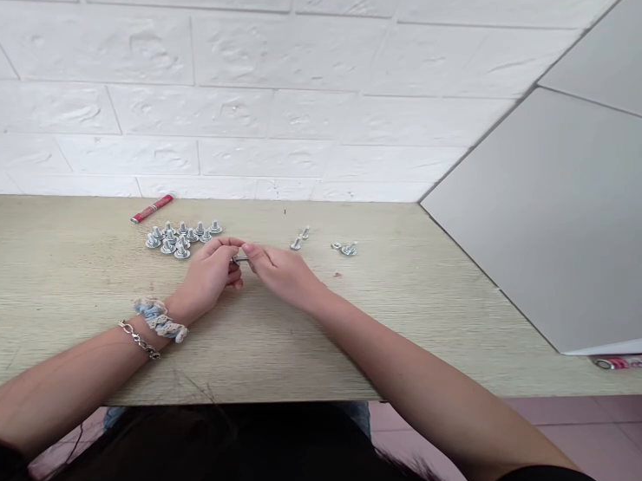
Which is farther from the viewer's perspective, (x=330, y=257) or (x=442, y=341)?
(x=330, y=257)

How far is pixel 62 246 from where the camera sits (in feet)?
0.992

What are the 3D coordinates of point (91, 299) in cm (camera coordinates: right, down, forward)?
(-26.5, 9.0, 25.4)

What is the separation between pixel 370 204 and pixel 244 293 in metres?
0.355

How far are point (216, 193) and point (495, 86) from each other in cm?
39.0

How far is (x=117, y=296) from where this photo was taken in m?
0.269

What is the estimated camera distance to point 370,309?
369 millimetres

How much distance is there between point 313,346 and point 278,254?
138mm

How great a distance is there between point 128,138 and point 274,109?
8.06 inches

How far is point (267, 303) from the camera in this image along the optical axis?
1.077 ft

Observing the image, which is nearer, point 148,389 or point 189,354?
point 148,389

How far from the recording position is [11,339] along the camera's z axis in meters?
0.194

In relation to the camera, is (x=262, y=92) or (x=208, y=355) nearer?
(x=208, y=355)

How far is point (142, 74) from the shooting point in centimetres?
29.4

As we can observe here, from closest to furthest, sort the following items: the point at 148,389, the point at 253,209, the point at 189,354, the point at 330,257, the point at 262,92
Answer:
the point at 148,389 < the point at 189,354 < the point at 262,92 < the point at 330,257 < the point at 253,209

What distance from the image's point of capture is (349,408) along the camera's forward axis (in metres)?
0.438

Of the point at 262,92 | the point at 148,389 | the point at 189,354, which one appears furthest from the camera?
the point at 262,92

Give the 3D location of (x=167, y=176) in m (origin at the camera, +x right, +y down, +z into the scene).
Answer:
(-0.245, -0.143, 0.416)

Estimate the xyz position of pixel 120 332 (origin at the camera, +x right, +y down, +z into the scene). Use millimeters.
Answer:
(-172, 107, 195)

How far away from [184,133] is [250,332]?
1.176 ft

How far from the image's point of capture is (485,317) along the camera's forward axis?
417 millimetres

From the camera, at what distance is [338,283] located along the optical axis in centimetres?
39.2

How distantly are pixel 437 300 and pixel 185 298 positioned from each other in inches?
12.81
